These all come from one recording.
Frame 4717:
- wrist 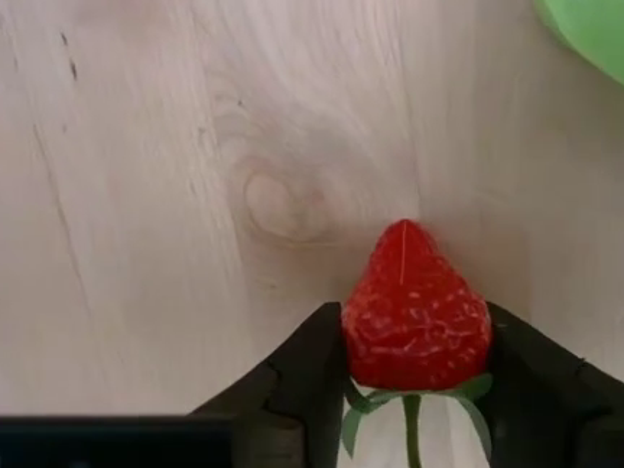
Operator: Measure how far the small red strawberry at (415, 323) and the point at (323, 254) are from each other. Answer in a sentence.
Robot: The actual distance between the small red strawberry at (415, 323) and the point at (323, 254) is close to 35 millimetres.
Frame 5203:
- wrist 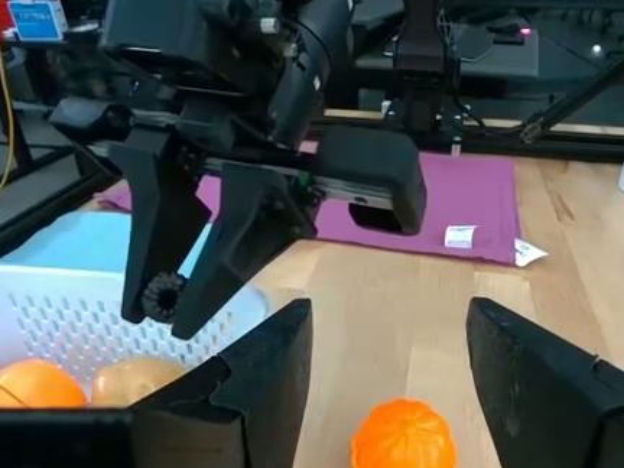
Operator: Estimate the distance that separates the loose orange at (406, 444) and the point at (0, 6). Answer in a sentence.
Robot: The loose orange at (406, 444) and the point at (0, 6) sit about 2563 millimetres from each other.
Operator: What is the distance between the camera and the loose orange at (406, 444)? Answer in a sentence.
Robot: The loose orange at (406, 444) appears at a camera distance of 225 millimetres.
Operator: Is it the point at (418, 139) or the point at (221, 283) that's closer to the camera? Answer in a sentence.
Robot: Out of the point at (418, 139) and the point at (221, 283), closest to the camera is the point at (221, 283).
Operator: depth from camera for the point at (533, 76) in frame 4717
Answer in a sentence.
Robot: The depth of the point at (533, 76) in frame 4717 is 87 millimetres.
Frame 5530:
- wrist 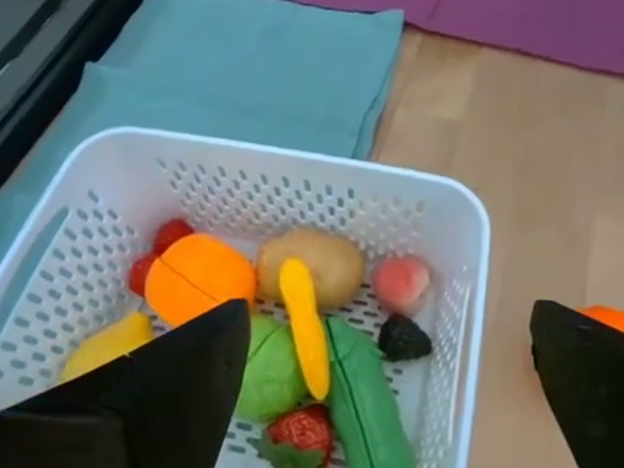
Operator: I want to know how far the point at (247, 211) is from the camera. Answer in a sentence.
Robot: From where the picture was taken, the point at (247, 211) is about 263 millimetres away.
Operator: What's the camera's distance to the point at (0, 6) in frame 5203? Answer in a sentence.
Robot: The distance from the camera to the point at (0, 6) in frame 5203 comes out to 2109 millimetres.
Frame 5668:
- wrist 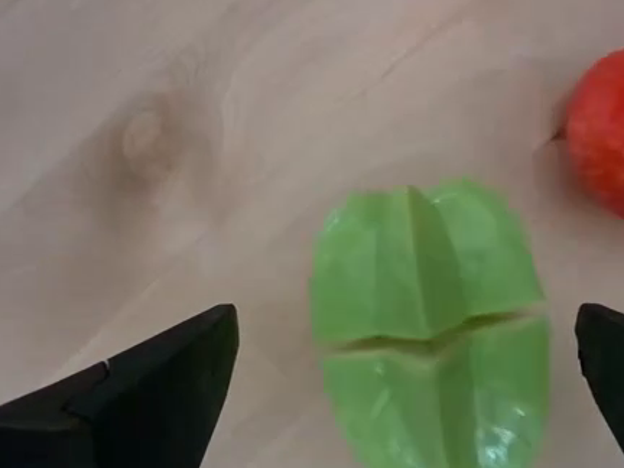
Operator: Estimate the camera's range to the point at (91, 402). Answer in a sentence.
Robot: From the viewpoint of this photo, the point at (91, 402) is 63 millimetres away.
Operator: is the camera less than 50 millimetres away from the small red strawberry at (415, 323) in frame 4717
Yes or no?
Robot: No
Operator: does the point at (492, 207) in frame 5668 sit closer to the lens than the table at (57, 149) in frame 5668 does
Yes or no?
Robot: Yes
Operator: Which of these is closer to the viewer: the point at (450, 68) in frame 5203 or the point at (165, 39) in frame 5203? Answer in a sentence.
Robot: From the camera's viewpoint, the closer of the point at (450, 68) in frame 5203 and the point at (165, 39) in frame 5203 is the point at (165, 39) in frame 5203.
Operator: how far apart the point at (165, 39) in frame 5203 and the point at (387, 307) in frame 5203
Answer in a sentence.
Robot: As the crow flies, the point at (165, 39) in frame 5203 to the point at (387, 307) in frame 5203 is 264 millimetres.
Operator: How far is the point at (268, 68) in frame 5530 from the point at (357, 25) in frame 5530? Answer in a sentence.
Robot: Taking depth into account, the point at (268, 68) in frame 5530 and the point at (357, 25) in frame 5530 are 81 millimetres apart.
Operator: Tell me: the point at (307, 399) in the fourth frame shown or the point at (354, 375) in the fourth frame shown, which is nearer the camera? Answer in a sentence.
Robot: The point at (307, 399) in the fourth frame shown and the point at (354, 375) in the fourth frame shown differ in depth, and the closer of them is the point at (354, 375) in the fourth frame shown.
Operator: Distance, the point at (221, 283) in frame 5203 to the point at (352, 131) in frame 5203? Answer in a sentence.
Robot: The point at (352, 131) in frame 5203 lies at a distance from the point at (221, 283) in frame 5203 of about 84 millimetres.
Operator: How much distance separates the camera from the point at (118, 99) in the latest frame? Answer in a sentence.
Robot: The camera sees the point at (118, 99) in the latest frame at a depth of 141 millimetres.
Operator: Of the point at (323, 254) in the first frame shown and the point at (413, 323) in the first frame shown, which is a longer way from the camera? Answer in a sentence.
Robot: Comparing the point at (413, 323) in the first frame shown and the point at (323, 254) in the first frame shown, the more distant object is the point at (323, 254) in the first frame shown.
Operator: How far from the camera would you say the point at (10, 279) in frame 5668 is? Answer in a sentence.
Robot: The depth of the point at (10, 279) in frame 5668 is 143 millimetres.
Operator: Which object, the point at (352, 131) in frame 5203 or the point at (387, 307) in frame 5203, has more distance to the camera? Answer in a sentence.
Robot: Of the point at (352, 131) in frame 5203 and the point at (387, 307) in frame 5203, the one farther from the camera is the point at (387, 307) in frame 5203.
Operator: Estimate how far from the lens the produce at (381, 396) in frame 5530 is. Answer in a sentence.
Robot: The produce at (381, 396) in frame 5530 is at a depth of 212 millimetres.
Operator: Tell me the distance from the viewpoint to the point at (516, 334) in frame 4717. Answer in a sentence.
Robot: From the lens, the point at (516, 334) in frame 4717 is about 79 millimetres away.
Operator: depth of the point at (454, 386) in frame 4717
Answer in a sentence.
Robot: Measured from the camera, the point at (454, 386) in frame 4717 is 75 millimetres away.
